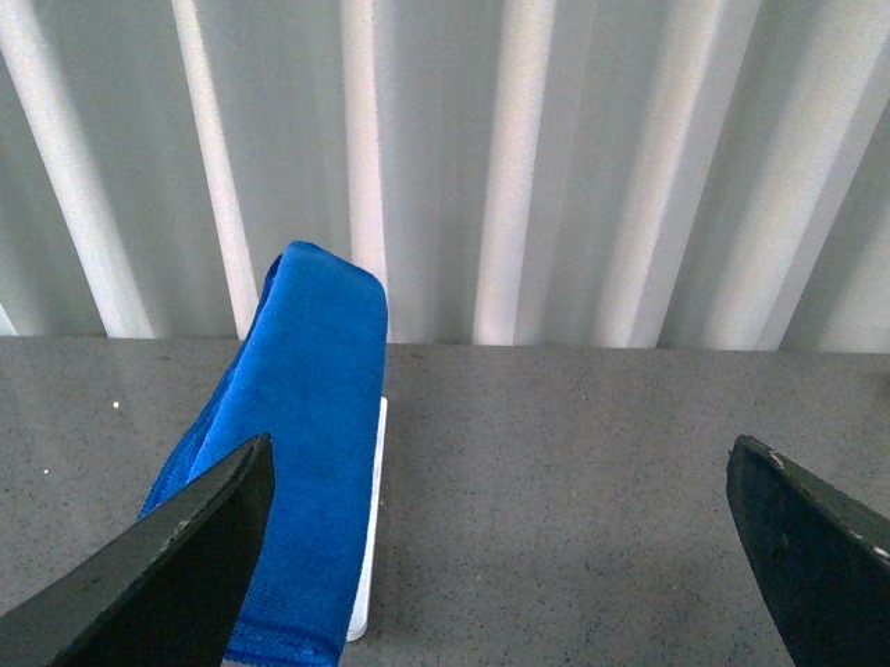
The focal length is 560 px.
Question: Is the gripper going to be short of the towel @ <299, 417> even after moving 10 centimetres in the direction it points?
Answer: yep

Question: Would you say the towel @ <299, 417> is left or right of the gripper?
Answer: left

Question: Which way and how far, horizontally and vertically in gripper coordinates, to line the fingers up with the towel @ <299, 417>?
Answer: 9.0 centimetres to the left and 12.1 centimetres down

